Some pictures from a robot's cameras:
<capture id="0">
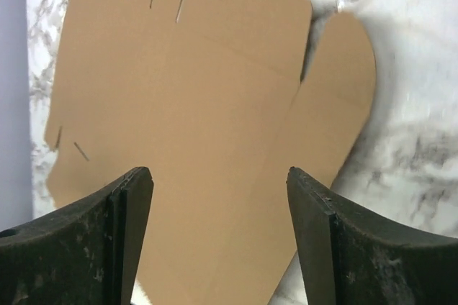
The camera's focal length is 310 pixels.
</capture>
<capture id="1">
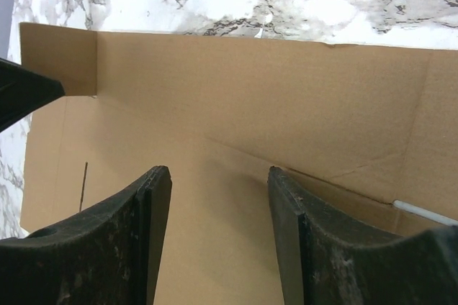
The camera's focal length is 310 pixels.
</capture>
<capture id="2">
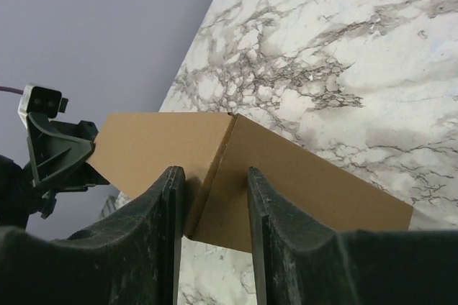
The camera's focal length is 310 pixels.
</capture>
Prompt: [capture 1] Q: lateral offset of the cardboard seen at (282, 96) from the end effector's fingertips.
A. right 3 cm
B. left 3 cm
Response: A

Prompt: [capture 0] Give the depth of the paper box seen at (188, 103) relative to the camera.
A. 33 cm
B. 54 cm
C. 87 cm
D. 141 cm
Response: A

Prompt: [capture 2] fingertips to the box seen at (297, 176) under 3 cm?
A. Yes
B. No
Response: B

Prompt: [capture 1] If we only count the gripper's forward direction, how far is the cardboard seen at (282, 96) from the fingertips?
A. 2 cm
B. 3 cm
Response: B

